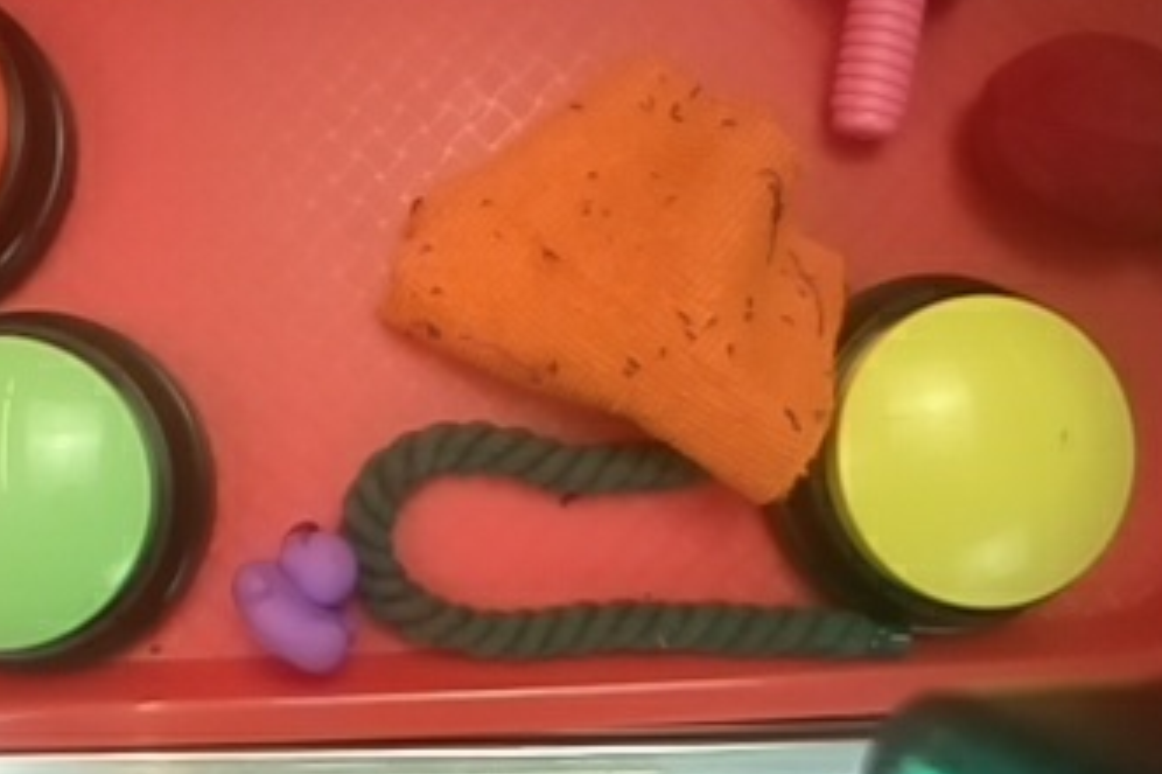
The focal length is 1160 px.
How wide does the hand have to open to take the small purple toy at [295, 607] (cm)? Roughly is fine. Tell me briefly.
The breadth of the small purple toy at [295, 607] is about 3 cm.
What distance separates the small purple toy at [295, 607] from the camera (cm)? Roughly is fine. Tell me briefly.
The distance between the lens and the small purple toy at [295, 607] is 26 cm.
